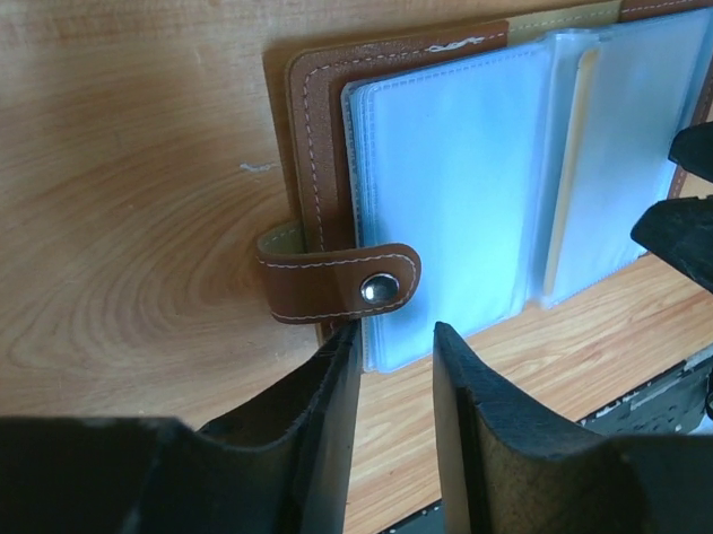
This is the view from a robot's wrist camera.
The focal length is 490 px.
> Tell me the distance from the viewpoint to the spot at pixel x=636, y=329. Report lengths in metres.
0.254 metres
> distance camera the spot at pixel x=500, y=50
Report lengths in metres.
0.122 metres
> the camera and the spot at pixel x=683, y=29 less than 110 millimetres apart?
no
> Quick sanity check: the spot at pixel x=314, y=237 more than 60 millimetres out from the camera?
yes
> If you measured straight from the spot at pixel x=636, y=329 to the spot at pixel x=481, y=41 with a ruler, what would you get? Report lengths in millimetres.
202 millimetres
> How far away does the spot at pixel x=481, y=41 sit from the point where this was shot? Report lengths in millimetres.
121 millimetres
